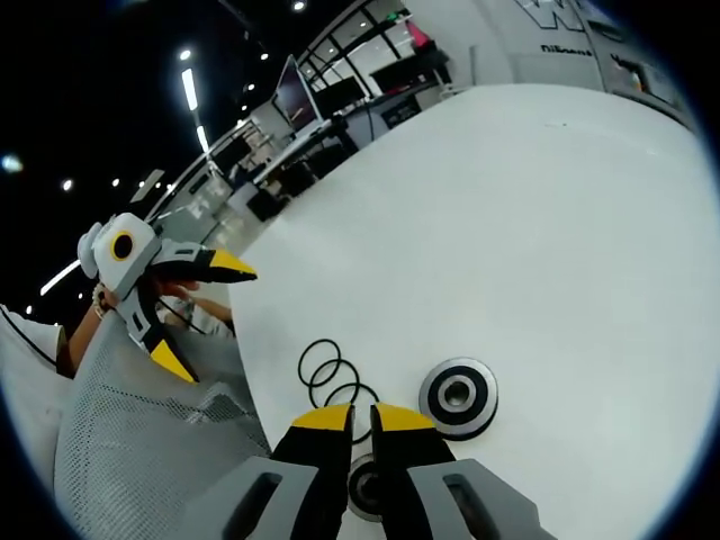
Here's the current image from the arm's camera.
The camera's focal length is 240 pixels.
The point at (239,327) sits 0.291 metres from the camera.
The point at (474,134) is at a depth of 0.320 metres.
The camera is separated from the point at (379,131) by 1.720 metres.
The estimated depth of the point at (230,169) from the camera is 2.822 metres.
The camera's distance to the point at (543,232) is greater than its distance to the point at (543,366) by 0.049 metres.
The distance between the camera and the point at (196,215) comes out to 4.132 metres.
The straight-line distance between the point at (379,131) and the point at (543,232) is 2.032 metres.
